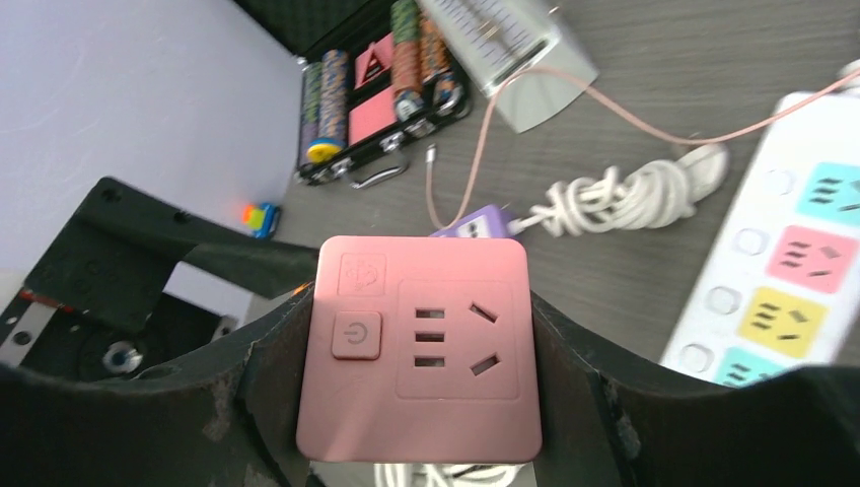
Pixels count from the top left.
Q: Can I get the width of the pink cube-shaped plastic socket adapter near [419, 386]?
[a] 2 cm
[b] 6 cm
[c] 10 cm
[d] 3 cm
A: b
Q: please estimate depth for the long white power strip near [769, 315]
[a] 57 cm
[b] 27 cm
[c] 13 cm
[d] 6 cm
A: b
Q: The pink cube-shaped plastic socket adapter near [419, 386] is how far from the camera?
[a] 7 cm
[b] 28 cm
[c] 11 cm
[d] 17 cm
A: c
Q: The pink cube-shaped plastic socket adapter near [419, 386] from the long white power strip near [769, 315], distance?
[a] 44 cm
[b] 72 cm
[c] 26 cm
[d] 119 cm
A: c
